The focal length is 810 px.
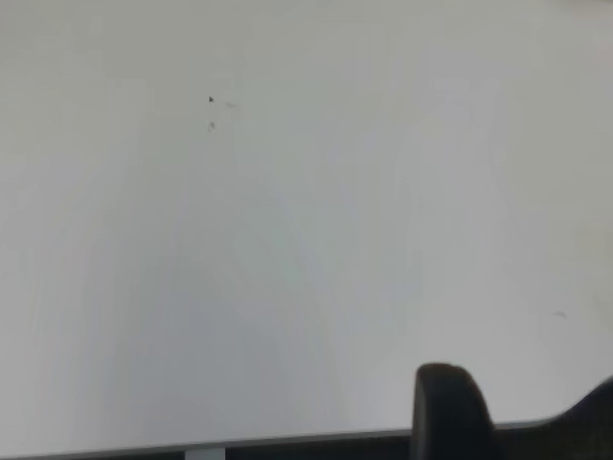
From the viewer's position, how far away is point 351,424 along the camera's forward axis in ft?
1.532

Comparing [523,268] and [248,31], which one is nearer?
[523,268]

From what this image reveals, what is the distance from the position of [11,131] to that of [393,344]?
11.71 inches

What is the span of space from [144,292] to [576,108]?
308 millimetres

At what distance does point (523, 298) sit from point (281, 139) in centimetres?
18.7

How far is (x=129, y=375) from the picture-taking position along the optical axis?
483 mm

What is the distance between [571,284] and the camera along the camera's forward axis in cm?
49.9

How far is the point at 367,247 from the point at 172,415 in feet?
0.514

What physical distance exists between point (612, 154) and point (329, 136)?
0.182 m

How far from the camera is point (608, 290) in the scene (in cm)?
49.7

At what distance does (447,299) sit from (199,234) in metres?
0.161

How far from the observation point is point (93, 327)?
496 mm

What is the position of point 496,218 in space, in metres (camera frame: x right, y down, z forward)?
(0.120, -0.008, 0.520)

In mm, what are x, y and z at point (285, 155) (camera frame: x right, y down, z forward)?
(-14, -50, 544)

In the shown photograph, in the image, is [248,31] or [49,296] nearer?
[49,296]

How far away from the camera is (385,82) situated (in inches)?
22.30

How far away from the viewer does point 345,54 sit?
577 millimetres

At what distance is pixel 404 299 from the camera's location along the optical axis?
0.498 metres

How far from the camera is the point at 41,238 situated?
523mm

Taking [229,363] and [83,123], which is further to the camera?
[83,123]

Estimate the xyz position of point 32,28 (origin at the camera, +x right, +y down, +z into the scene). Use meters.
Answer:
(-0.200, -0.147, 0.596)
